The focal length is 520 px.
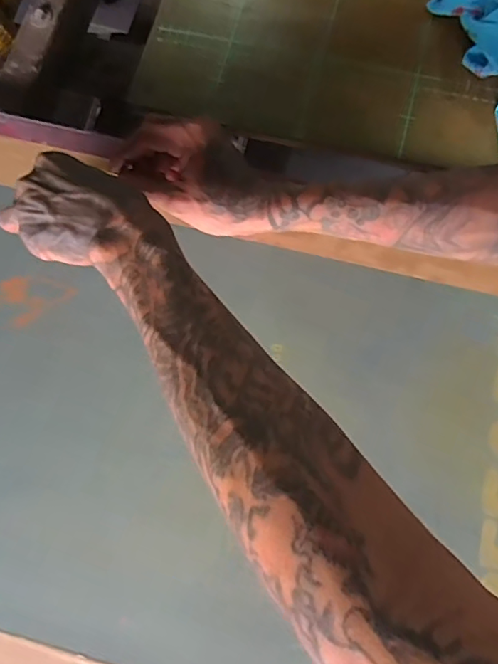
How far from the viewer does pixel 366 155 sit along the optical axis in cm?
52.6

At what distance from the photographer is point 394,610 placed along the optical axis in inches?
7.30

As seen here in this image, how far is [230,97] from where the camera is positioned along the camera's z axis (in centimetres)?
54.0

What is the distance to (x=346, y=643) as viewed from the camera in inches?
7.44

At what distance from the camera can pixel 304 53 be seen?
53.6cm

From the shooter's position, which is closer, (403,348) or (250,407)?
(250,407)

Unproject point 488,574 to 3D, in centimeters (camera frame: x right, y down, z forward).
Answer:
(17.5, 17.6, 40.5)

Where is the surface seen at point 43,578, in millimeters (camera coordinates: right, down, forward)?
(-151, 177, 394)

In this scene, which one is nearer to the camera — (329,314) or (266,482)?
(266,482)

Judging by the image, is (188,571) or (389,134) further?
(389,134)

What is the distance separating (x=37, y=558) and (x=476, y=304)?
1.310 feet

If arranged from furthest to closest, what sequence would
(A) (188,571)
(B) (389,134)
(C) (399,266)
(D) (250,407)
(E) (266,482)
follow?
(B) (389,134)
(C) (399,266)
(A) (188,571)
(D) (250,407)
(E) (266,482)

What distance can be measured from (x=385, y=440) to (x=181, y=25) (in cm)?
48.0

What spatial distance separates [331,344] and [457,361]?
0.104m

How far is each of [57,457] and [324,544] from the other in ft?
0.921

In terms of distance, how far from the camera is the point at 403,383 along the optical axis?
17.07 inches

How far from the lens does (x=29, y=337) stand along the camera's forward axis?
1.442ft

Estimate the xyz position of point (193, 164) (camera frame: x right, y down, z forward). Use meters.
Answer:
(-0.043, -0.132, 0.400)

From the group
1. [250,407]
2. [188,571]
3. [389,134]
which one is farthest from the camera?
[389,134]

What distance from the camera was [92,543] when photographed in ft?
1.321

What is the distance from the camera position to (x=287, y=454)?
22.6cm

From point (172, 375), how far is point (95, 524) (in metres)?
0.195

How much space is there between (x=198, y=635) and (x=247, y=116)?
0.472 meters
